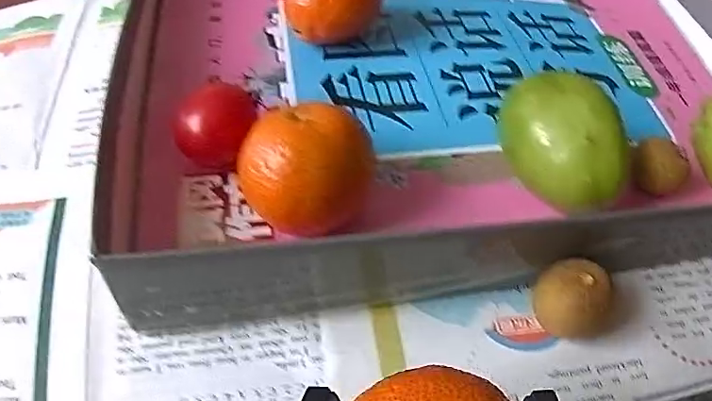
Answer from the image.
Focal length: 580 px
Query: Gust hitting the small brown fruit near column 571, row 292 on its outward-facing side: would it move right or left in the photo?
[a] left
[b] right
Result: a
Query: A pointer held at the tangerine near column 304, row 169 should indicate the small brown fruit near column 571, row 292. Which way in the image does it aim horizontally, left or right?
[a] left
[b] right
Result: b
